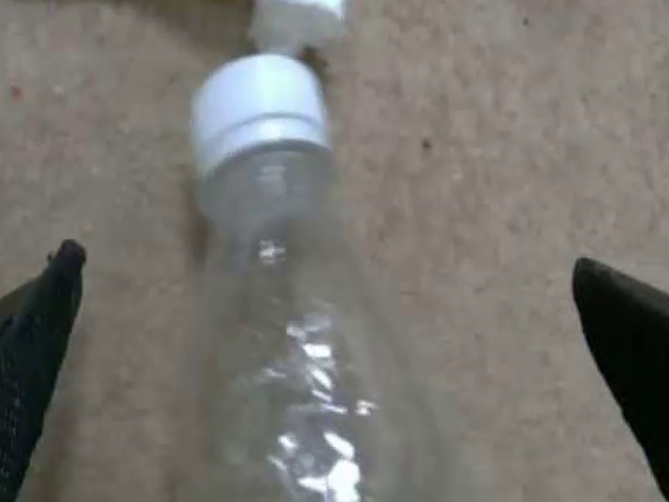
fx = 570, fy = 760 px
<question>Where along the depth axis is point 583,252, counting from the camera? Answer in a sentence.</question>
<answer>Point 583,252 lies at roughly 22.6 cm from the camera.</answer>
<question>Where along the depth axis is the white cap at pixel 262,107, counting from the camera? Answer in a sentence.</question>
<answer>The white cap at pixel 262,107 lies at roughly 14.7 cm from the camera.</answer>
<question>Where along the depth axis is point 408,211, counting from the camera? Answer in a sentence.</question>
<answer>Point 408,211 lies at roughly 19.6 cm from the camera.</answer>
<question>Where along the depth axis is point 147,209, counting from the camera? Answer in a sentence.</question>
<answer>Point 147,209 lies at roughly 15.4 cm from the camera.</answer>
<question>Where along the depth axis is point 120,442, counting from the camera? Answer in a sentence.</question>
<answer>Point 120,442 lies at roughly 13.9 cm from the camera.</answer>
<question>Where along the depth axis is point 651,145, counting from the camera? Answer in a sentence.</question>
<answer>Point 651,145 lies at roughly 25.7 cm from the camera.</answer>
